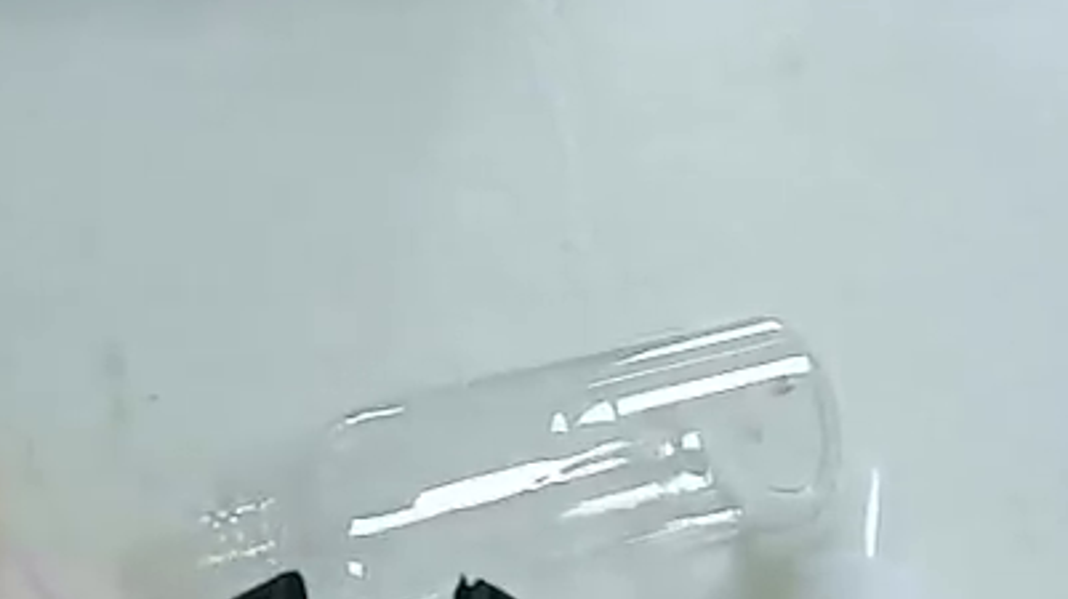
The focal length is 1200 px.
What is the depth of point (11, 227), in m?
0.275
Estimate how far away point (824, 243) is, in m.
0.286
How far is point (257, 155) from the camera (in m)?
0.294
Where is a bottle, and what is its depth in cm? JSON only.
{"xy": [672, 435], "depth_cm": 24.8}
